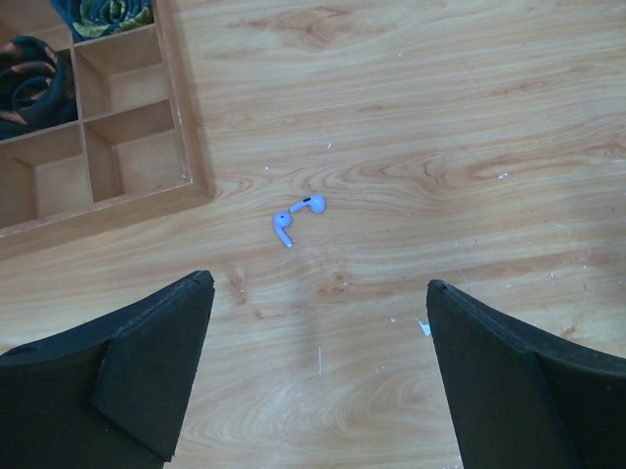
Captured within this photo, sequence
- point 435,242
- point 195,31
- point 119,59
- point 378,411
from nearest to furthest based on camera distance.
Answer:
1. point 378,411
2. point 435,242
3. point 119,59
4. point 195,31

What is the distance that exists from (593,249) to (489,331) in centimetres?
31.1

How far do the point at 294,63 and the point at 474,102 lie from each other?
0.187 m

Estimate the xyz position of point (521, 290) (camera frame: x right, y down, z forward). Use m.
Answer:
(0.174, 0.045, 0.326)

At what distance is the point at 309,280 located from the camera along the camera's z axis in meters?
0.340

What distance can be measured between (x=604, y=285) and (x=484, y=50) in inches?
10.02

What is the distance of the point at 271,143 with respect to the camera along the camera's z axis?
37.7 centimetres

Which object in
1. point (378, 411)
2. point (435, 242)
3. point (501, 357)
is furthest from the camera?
point (435, 242)

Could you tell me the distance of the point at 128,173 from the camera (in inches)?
14.76

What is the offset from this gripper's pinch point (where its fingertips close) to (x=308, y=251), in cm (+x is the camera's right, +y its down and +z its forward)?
(-0.9, -0.6, 19.8)

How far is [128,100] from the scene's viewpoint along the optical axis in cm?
39.7

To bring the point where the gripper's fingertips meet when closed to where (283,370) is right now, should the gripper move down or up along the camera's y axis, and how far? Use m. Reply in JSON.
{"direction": "down", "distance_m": 0.094}

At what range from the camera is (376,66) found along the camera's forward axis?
15.43 inches

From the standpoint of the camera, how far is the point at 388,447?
0.302 metres

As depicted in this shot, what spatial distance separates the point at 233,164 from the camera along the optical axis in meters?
0.373

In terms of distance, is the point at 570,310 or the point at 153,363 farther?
the point at 570,310

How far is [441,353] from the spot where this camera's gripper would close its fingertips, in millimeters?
51

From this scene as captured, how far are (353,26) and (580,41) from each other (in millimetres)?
232

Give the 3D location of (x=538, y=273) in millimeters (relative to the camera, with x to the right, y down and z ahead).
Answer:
(191, 31, 329)

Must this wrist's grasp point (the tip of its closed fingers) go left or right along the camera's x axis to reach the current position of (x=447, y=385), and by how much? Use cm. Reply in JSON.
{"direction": "right", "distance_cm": 4.2}

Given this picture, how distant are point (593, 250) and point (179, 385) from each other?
0.357 m

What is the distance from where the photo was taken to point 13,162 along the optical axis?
35.6 cm

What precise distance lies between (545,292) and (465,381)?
0.870 feet

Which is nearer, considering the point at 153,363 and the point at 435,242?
the point at 153,363

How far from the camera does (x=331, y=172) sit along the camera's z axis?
0.365 m

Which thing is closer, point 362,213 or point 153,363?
point 153,363

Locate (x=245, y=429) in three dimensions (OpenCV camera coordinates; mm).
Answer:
(-61, 158, 312)
